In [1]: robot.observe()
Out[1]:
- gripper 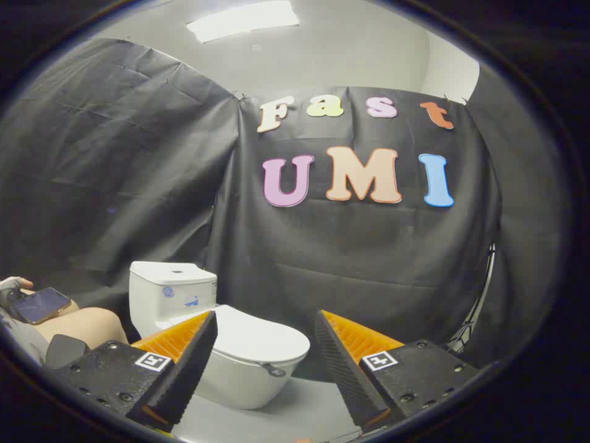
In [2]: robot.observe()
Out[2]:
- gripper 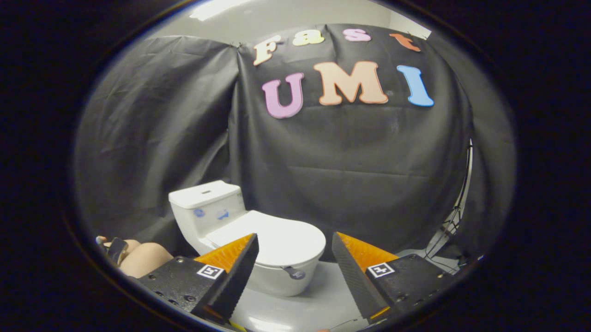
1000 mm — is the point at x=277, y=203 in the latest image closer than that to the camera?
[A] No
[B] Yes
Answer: [B]
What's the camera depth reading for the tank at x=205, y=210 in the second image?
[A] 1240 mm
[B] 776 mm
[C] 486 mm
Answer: [C]
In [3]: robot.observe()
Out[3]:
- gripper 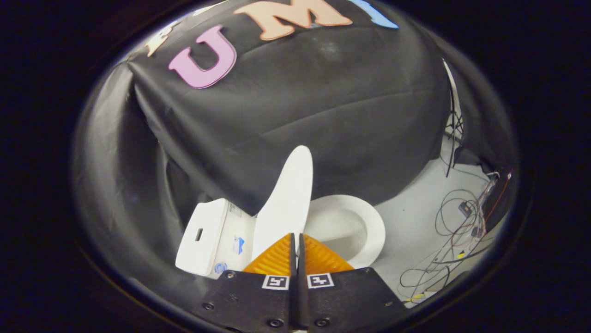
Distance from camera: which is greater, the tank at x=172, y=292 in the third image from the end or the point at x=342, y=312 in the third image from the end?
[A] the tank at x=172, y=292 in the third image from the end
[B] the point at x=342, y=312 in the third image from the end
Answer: [B]
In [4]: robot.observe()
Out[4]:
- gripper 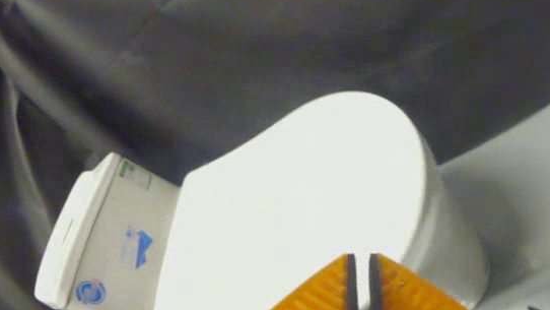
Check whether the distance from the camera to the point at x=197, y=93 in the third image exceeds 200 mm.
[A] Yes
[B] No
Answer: [A]
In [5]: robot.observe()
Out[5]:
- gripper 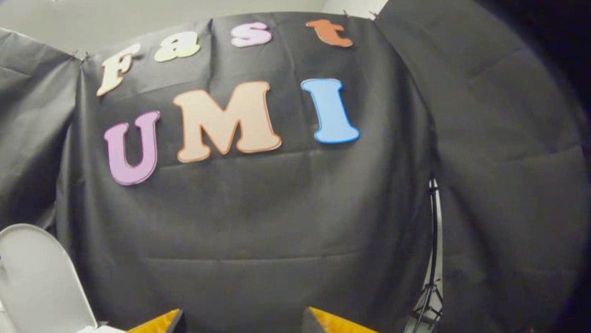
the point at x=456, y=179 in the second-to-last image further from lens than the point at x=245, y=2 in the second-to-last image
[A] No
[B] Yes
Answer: [B]
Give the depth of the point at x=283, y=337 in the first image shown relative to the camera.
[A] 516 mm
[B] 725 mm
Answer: [A]
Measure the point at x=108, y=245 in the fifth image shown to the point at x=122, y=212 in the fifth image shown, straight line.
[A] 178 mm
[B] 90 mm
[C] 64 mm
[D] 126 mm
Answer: [B]
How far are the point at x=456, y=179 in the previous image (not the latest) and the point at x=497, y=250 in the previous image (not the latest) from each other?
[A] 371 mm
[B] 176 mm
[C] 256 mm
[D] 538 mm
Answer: [B]
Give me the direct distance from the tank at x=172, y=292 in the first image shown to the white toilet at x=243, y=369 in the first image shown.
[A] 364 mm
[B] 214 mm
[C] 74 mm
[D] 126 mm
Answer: [A]
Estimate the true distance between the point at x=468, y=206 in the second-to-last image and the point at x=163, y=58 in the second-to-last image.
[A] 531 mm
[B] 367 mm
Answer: [A]
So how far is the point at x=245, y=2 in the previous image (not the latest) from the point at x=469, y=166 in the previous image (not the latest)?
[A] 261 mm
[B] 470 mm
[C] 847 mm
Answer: [B]
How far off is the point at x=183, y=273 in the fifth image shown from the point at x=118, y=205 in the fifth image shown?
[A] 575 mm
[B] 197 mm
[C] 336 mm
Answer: [B]
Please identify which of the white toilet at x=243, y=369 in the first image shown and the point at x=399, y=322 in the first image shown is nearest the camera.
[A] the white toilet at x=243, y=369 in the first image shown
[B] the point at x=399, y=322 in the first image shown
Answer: [A]
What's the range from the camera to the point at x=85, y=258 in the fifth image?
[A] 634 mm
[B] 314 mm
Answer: [B]
